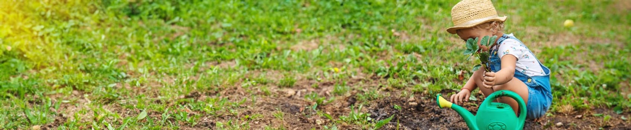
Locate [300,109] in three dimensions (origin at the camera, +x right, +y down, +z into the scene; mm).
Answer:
(-96, 297, 3592)

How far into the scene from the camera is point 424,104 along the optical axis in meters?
3.65

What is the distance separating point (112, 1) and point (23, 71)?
182 cm

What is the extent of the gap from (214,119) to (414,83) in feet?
4.86

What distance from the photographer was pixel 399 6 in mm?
5969

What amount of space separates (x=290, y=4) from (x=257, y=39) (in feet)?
3.58

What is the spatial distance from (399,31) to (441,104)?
2.51 m

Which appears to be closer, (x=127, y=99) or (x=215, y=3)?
(x=127, y=99)

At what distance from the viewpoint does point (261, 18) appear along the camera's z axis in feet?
18.3

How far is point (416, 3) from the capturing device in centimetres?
614

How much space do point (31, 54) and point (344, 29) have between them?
2837mm

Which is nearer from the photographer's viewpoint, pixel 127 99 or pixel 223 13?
pixel 127 99

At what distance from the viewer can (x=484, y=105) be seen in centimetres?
267

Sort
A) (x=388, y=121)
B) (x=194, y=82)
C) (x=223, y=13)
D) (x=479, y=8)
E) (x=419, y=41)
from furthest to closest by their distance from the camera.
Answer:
(x=223, y=13), (x=419, y=41), (x=194, y=82), (x=388, y=121), (x=479, y=8)

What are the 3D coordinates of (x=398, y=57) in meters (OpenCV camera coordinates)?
(0.68, -0.06, 4.44)

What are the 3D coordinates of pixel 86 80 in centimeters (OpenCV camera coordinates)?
(-167, 11, 396)

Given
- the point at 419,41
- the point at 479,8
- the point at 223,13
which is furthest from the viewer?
the point at 223,13

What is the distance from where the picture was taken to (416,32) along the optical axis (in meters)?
5.20

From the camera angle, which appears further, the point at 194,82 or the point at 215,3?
the point at 215,3

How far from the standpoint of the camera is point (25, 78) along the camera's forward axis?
4070 millimetres

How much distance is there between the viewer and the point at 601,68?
16.0ft

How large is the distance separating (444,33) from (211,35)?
220cm

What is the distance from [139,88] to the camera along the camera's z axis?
396cm
